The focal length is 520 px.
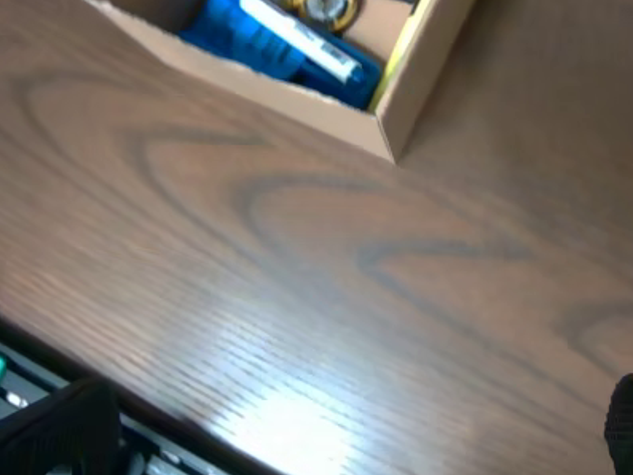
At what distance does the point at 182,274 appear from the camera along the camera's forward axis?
1.237 feet

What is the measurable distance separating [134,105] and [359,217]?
0.630 ft

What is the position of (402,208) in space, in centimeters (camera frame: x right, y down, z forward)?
(5.8, -2.0, 34.5)

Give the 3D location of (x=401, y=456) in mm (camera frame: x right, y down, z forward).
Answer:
(55, 141, 332)

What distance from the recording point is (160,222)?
38.5 cm

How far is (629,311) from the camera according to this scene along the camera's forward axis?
1.008 feet

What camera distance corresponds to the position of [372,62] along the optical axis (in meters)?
0.334

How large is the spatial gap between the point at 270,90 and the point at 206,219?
0.122m

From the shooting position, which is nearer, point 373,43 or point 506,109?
point 506,109

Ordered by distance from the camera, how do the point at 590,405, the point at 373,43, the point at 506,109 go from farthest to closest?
the point at 373,43 > the point at 506,109 > the point at 590,405

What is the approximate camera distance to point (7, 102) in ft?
1.391

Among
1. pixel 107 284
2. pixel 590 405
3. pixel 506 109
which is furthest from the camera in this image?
pixel 107 284

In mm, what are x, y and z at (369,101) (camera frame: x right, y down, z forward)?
(35, -90, 340)

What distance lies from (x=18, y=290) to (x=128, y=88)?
17.3cm

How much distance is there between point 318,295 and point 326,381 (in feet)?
0.187

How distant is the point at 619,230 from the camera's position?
0.312 metres

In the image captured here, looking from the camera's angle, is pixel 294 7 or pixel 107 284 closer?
pixel 294 7

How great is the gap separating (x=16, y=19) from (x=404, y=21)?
0.311 metres

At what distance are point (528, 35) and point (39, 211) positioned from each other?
14.91 inches

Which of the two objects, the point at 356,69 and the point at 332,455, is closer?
the point at 356,69

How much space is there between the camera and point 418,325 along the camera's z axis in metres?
0.336

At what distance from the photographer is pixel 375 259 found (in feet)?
1.137

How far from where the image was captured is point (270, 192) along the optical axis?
367mm
